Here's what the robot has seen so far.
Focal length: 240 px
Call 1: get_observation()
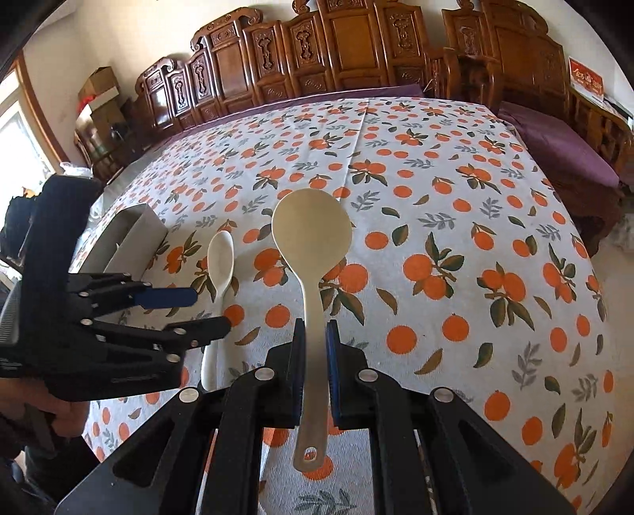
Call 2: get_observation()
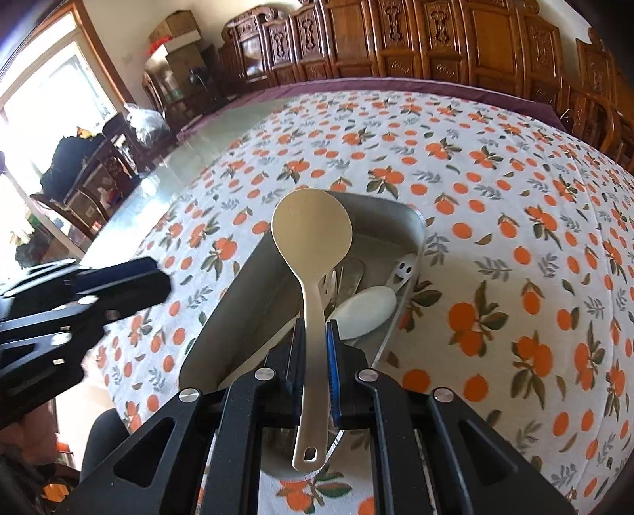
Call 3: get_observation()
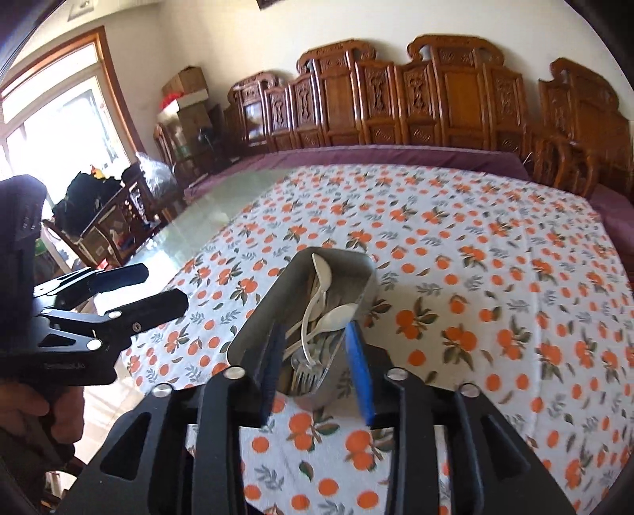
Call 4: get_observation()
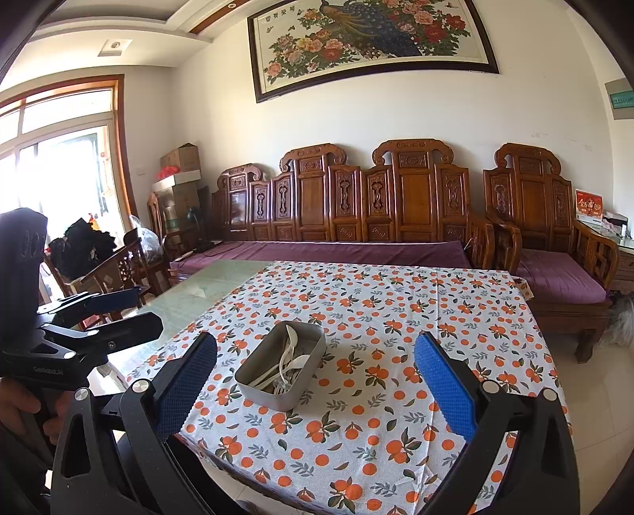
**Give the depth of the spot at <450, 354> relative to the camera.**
About 447 millimetres.

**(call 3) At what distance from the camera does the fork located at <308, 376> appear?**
About 252 millimetres from the camera.

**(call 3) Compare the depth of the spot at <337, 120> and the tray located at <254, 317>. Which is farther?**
That would be the spot at <337, 120>.

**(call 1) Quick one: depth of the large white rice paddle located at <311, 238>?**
Approximately 157 millimetres.

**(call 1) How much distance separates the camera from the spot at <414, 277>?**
It's roughly 184 millimetres from the lens.

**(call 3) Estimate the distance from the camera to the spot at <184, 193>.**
I'd estimate 1582 millimetres.

